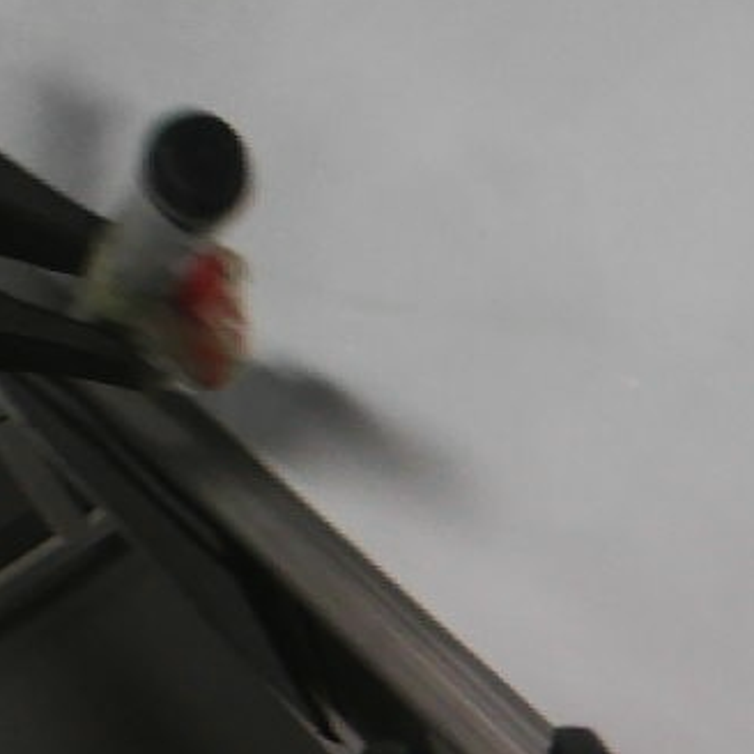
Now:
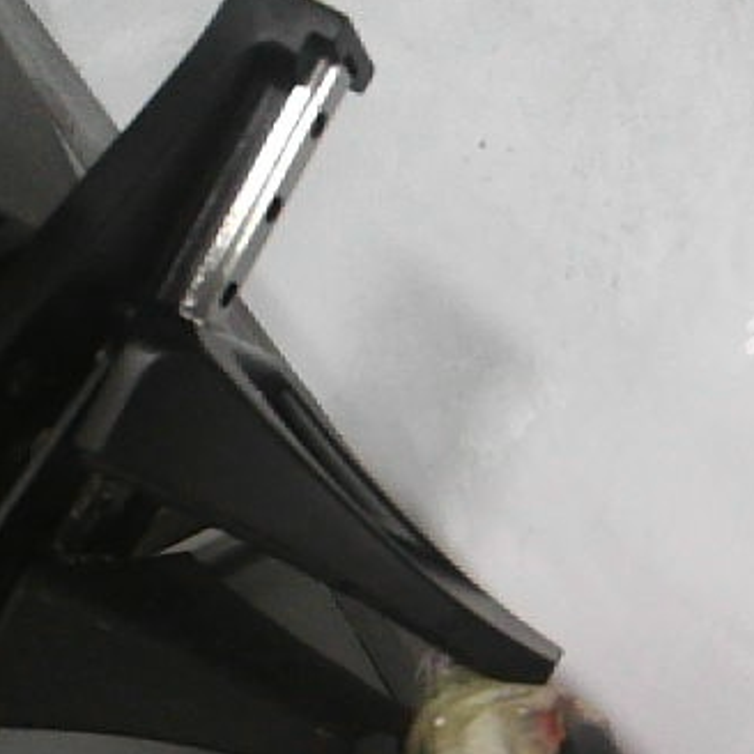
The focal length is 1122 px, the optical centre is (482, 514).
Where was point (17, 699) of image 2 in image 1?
moved
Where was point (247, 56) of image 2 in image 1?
moved
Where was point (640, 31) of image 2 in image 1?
out of view
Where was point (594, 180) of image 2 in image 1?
out of view
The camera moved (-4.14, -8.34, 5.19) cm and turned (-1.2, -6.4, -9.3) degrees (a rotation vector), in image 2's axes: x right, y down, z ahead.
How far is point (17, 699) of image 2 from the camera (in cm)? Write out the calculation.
Match in image 1: it moved, so can't triangulate
Depth by eye ≈ 16.0 cm
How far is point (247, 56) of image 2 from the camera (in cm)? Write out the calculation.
Match in image 1: it moved, so can't triangulate
Depth by eye ≈ 16.4 cm
